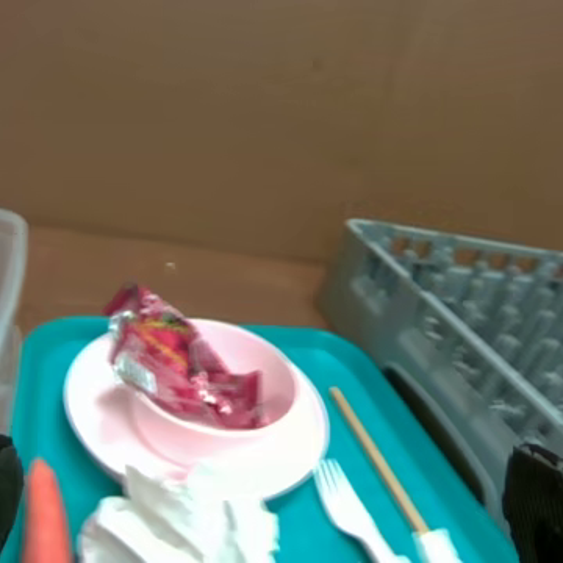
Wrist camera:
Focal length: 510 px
I need to move sideways to line up with the orange carrot, and the move is 116 mm to the left.
The lateral correction needed for the red crinkled snack wrapper is to the left.
In the gripper frame, the white napkin located at 174,524's up/down displacement from the approach line is 144 mm down.
